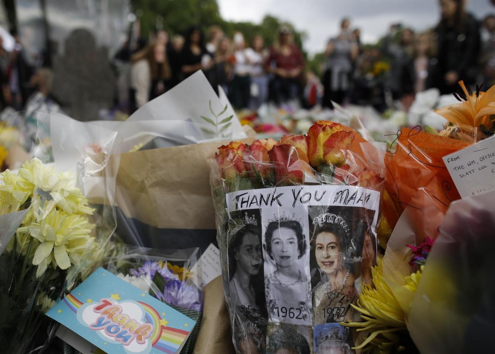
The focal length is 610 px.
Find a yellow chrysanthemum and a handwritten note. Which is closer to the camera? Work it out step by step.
Yellow chrysanthemum: pixel (60, 239), depth: about 86.8 cm
Handwritten note: pixel (207, 266), depth: about 102.8 cm
Comparison: 86.8 < 102.8
Closer to the camera: yellow chrysanthemum
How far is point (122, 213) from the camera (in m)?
1.09
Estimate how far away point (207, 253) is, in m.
1.04
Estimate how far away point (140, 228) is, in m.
1.10
